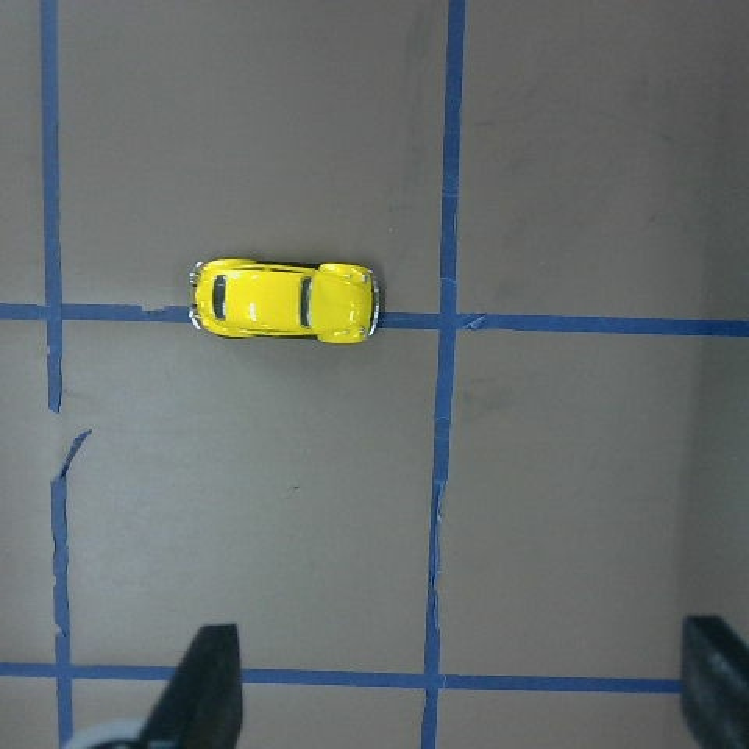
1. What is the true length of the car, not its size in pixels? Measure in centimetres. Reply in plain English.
The longest visible dimension of the car is 11.2cm.
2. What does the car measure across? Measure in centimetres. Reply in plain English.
To grasp the car, the gripper must open about 4.4cm.
